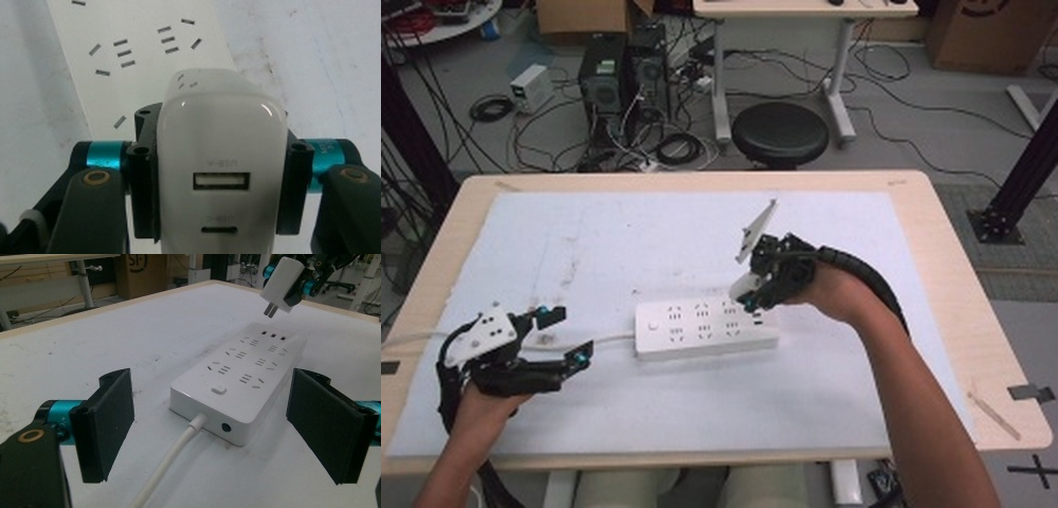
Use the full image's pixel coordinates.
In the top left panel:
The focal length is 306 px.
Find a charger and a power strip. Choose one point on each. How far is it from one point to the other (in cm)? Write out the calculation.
Charger: pixel (222, 181), depth ≈ 8.4 cm
Power strip: pixel (132, 41), depth ≈ 16.6 cm
Difference across the image ≈ 7.7 cm
Depth difference = 16.6 - 8.4 = 8.2 cm
Straight-line distance = sqrt(difference across the image^2 + depth difference^2) = sqrt(7.7^2 + 8.2^2) = 11.2 cm
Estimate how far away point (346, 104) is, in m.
0.206
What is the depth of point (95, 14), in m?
0.166
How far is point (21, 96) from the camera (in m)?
0.186
